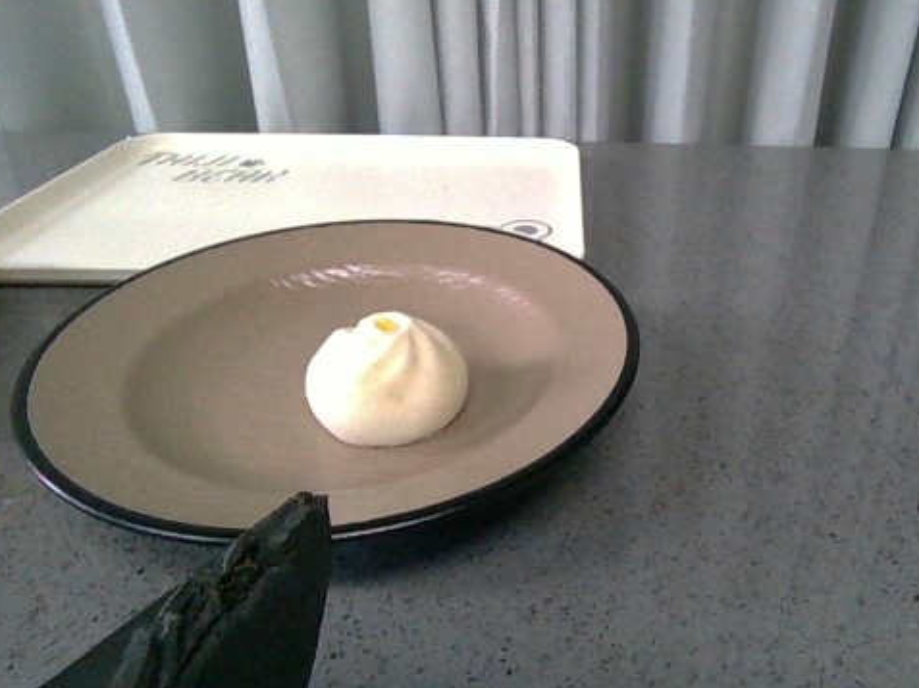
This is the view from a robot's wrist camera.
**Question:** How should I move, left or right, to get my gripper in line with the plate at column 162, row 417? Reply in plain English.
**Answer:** Compared with the jaws, the plate at column 162, row 417 is off to the left.

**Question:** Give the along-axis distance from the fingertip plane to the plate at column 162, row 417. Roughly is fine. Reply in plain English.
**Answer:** The along-axis distance from the fingertips to the plate at column 162, row 417 works out to 155 mm.

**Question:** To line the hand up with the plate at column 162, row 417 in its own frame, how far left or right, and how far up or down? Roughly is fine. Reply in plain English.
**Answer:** In gripper coordinates, pointing the fingers straight at the plate at column 162, row 417 calls for a shift of 157 mm to the left and 95 mm down.

